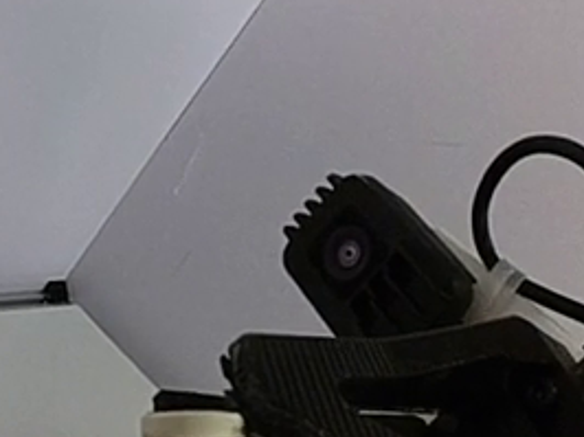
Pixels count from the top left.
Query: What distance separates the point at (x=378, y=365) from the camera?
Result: It's about 11.8 cm away.
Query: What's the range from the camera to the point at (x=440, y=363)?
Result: Close to 12.6 cm.
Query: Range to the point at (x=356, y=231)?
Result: It's about 20.6 cm away.
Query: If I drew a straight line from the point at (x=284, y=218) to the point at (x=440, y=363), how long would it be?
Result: Approximately 61.8 cm.
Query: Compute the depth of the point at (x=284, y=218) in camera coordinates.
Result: Looks like 74.3 cm.
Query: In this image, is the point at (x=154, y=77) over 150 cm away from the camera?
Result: no
